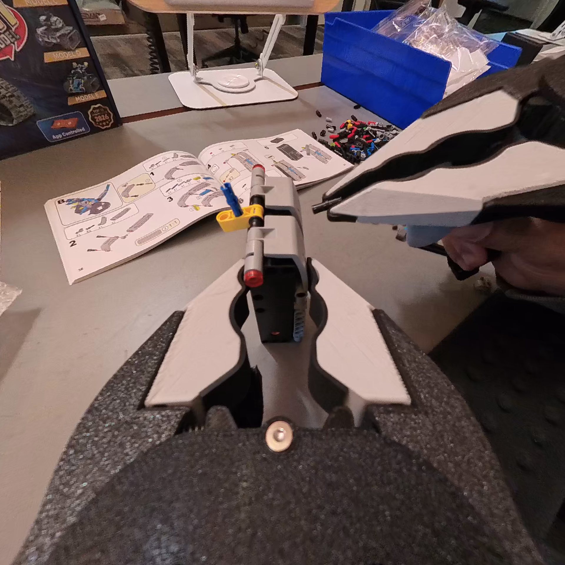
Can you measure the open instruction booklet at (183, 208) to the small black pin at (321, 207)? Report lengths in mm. approx. 182mm
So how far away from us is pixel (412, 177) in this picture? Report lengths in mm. approx. 109mm
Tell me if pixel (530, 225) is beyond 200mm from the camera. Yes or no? no
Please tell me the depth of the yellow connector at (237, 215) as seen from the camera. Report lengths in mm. approx. 116mm
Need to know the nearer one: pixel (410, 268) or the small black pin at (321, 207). the small black pin at (321, 207)
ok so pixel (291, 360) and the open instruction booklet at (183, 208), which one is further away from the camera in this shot the open instruction booklet at (183, 208)
